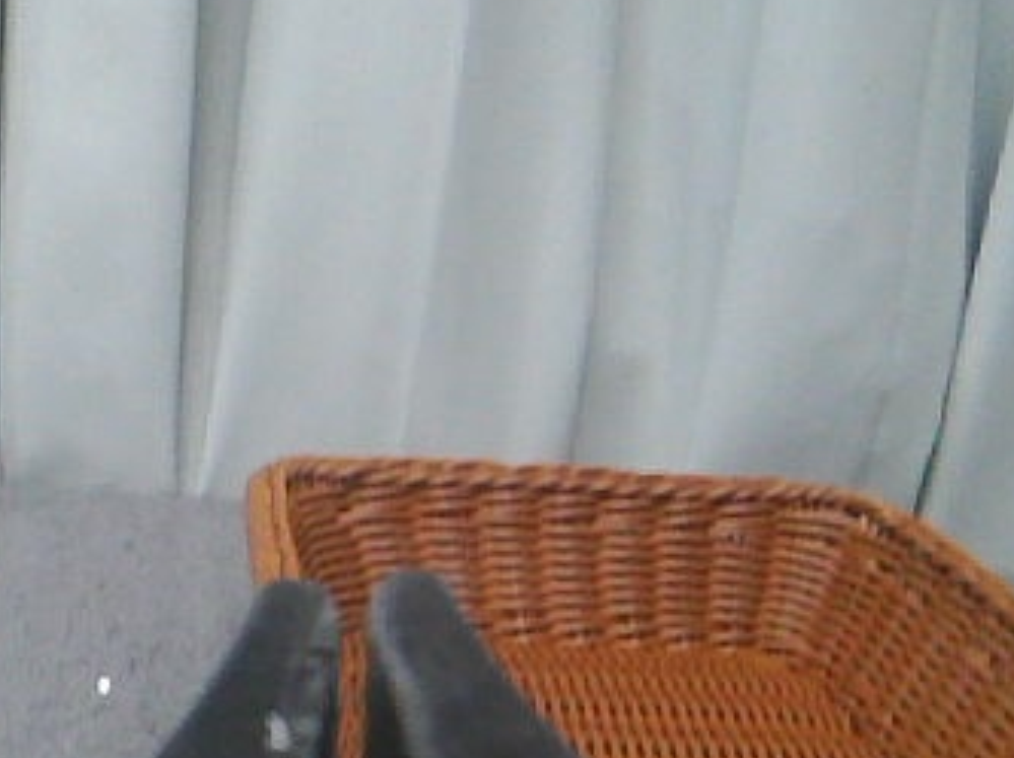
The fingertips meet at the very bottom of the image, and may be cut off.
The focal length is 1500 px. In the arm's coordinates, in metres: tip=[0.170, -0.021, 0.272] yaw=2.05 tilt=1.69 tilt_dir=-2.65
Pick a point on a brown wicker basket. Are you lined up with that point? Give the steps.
Brown wicker basket: pixel (747, 692)
Spot straight below the gripper: below the picture
Error right in the picture ≈ 0.168 m
Error up in the picture ≈ 0.358 m
Picture right, in the arm's axes = (cos(yaw), sin(yaw)) = (cos(2.05), sin(2.05)) = (-0.461, 0.887)
Picture up, in the arm's axes = (-sin(yaw), cos(yaw)) = (-0.887, -0.461)
Move = error right × picture right + error up × picture up = 0.168 × (-0.461, 0.887) + 0.358 × (-0.887, -0.461) = (-0.395, -0.016) m
Goal = tip + move = (0.170, -0.021) + (-0.395, -0.016) = (-0.225, -0.037) m
Length of the move = √((-0.395)² + (-0.016)²) = 0.395 m
Lined up (within 0.02 m)? 0.395 ≥ 0.02, so no
